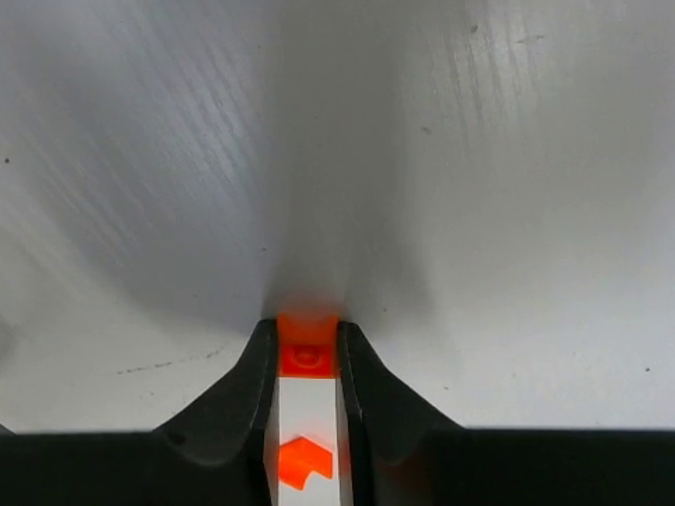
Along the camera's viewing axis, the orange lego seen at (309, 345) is 0.146 m out.
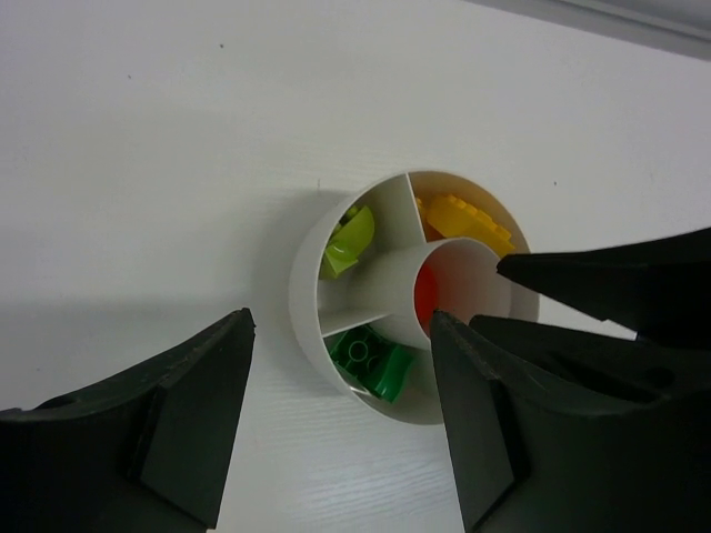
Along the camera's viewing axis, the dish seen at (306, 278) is 0.242 m out.
